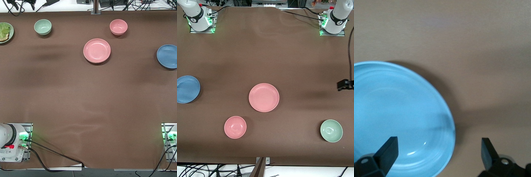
Compute the lateral displacement of the blue plate at 387,118 from the center of the fingertips. Tell me briefly. Answer: 8.4 centimetres left, more or less.
I'd like the distance from the camera to the blue plate at 387,118. Tell me briefly. Answer: Roughly 21.5 centimetres from the viewpoint.
In the gripper's frame, what's the up/down move from the current aim to the blue plate at 387,118? Tell me briefly. Answer: 1.0 centimetres up relative to the gripper axis.
